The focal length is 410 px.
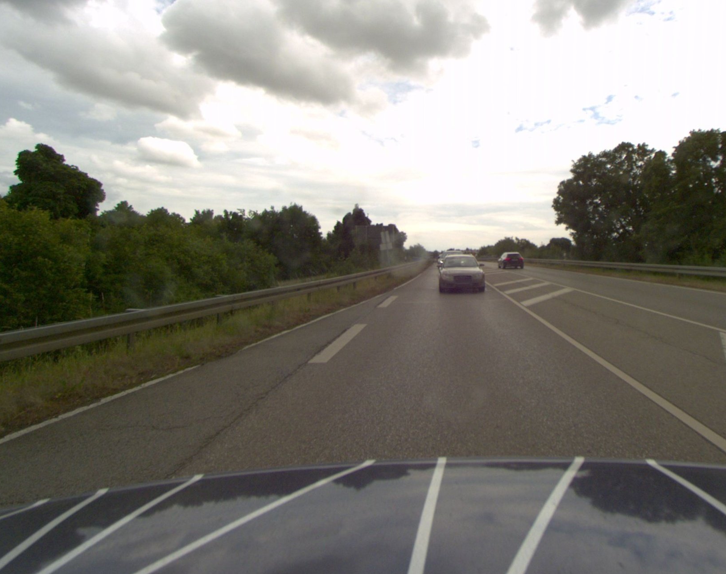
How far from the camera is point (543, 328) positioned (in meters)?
8.06

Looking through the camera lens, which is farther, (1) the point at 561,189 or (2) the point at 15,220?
(1) the point at 561,189

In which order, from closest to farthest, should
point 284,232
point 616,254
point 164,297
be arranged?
1. point 164,297
2. point 616,254
3. point 284,232

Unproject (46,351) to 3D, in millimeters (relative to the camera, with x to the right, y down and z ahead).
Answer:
(-3546, 709, 5632)

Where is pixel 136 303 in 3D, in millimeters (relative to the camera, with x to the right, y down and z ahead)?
(-8870, 596, 18894)

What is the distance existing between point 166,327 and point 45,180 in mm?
19558

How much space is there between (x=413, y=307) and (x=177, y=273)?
1516 centimetres

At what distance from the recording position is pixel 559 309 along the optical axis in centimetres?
1021

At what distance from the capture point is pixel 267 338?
8.46 m

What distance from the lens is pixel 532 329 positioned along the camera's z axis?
799cm

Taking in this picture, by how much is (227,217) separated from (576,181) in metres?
46.1

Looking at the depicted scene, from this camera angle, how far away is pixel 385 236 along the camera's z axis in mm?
22272

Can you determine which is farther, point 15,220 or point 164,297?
point 164,297

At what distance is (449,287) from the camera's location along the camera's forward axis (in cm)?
1488

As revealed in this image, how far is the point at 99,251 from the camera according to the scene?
19.6 m

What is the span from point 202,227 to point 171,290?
4999 centimetres

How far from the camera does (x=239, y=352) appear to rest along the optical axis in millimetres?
7563

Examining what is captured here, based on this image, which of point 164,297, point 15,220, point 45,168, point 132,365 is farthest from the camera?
point 45,168

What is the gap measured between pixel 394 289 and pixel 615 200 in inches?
756

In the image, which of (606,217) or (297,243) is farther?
(297,243)

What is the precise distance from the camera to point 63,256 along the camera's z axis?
1501 centimetres

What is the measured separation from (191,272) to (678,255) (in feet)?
88.9

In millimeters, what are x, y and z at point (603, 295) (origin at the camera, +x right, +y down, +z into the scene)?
(8271, 334, 12645)
